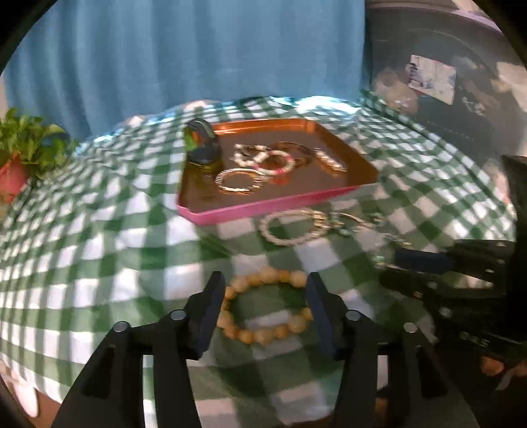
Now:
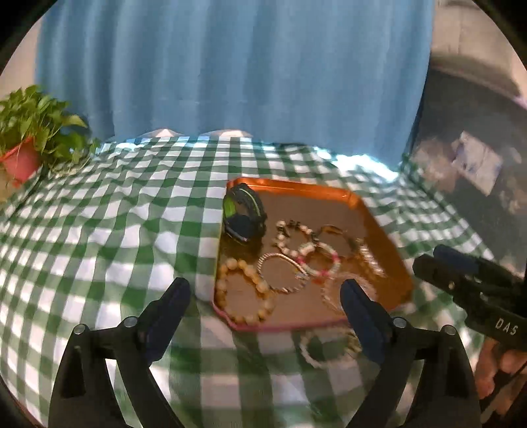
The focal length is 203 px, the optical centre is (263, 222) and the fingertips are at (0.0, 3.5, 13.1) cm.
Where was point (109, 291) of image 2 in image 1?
[94, 229]
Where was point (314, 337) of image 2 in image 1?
[274, 219]
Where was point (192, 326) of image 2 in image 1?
[159, 228]
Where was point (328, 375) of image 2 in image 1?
[295, 252]
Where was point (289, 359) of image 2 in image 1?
[249, 239]
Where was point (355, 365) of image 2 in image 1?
[325, 242]
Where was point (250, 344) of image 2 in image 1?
[212, 233]
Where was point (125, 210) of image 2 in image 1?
[106, 175]
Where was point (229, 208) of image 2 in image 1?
[190, 144]
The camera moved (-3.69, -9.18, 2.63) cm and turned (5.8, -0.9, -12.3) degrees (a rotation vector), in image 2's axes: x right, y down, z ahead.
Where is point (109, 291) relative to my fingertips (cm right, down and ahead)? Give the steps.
Same point in image 1: (94, 229)
Lens distortion: too large to triangulate
Depth ≈ 16.3 cm
Right of the camera ≈ -16.8 cm
Down from the camera ≈ 7.5 cm
Offset = (right, down, depth) − fingertips = (-16.8, 7.5, 16.3) − (0.0, 3.5, 13.1) = (-16.8, 4.0, 3.2) cm
If I closed now, would that point be between the fingertips? no
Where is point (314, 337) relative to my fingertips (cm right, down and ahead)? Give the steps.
Same point in image 1: (274, 219)
Lens distortion: too large to triangulate
Depth ≈ 16.9 cm
Right of the camera ≈ 4.9 cm
Down from the camera ≈ 11.1 cm
Offset = (right, down, depth) − fingertips = (4.9, 11.1, 16.9) − (0.0, 3.5, 13.1) = (4.9, 7.6, 3.8) cm
If I closed now, would that point be between the fingertips? no
